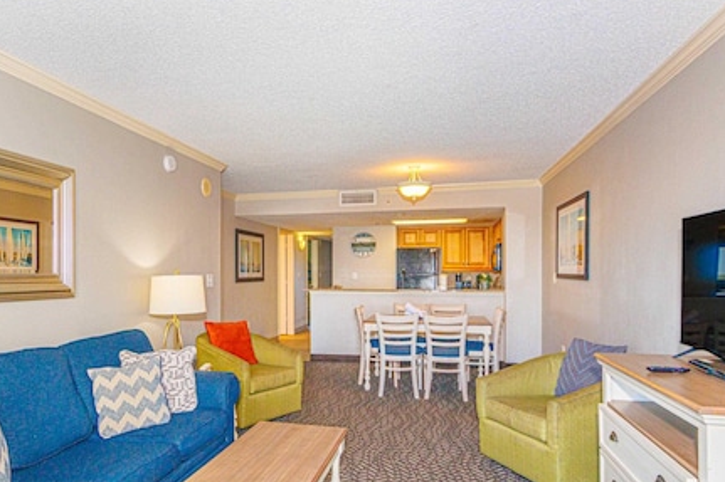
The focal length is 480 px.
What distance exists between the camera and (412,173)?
5.21m

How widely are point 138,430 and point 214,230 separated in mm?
2638

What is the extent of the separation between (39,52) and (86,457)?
2.02 metres

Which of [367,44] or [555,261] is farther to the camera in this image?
[555,261]

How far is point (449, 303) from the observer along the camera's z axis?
20.6 ft

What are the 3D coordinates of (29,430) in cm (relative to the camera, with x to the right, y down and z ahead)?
(-148, 84, 193)

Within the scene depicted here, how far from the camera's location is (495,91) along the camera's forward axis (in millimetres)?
3147

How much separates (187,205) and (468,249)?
5232mm

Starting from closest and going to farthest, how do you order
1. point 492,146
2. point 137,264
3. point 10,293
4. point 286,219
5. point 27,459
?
point 27,459 < point 10,293 < point 137,264 < point 492,146 < point 286,219

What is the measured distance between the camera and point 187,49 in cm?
240

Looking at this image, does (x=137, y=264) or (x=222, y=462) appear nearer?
(x=222, y=462)

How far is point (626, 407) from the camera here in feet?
7.21

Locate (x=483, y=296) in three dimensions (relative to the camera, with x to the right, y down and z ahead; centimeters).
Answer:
(152, 73, 628)

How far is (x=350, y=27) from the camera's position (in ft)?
7.42

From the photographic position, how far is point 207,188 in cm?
462

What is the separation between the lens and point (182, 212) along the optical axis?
13.6 feet

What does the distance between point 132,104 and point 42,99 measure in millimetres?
577

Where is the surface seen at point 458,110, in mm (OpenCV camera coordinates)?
(633, -881, 3447)

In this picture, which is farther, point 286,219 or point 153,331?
point 286,219

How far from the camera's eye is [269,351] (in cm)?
422

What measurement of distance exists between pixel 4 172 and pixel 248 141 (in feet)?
6.62

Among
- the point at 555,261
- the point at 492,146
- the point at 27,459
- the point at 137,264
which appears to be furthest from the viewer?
the point at 555,261

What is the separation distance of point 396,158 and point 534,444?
288cm
